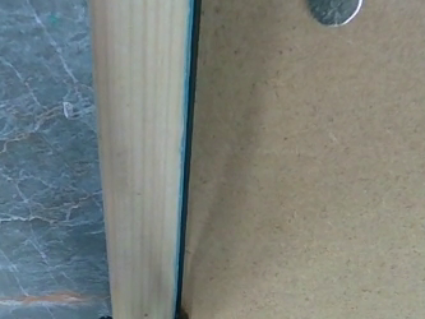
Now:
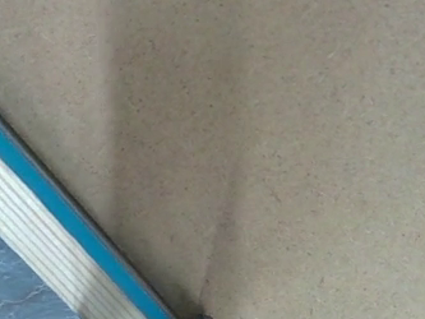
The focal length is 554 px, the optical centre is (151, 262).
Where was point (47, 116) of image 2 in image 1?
[416, 16]
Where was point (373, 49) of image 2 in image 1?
out of view
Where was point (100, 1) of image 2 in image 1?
out of view
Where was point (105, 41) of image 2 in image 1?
out of view
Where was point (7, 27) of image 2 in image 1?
out of view
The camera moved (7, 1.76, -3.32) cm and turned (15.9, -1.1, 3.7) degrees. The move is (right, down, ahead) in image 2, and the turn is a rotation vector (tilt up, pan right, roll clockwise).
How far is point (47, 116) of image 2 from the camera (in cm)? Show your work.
In image 1: (416, 16)
Lens distortion: small
Without the rotation = (416, 16) rotated by (-15.9, 1.1, -3.7) degrees = (397, 167)
Disparity in x = 397 − 47 = 350 px
Pixels from centre = 397 − 151 = 246 px
Depth = (focal length × move right − pixels from centre × move ahead) ÷ disparity = (554 × 7 − 246 × (-3.32)) ÷ 350 = (3878 − (-816.72)) ÷ 350 = 4694.72 ÷ 350 = 13.4 cm
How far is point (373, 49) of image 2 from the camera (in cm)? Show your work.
In image 1: out of view, so can't triangulate
Depth by eye ≈ 12.1 cm
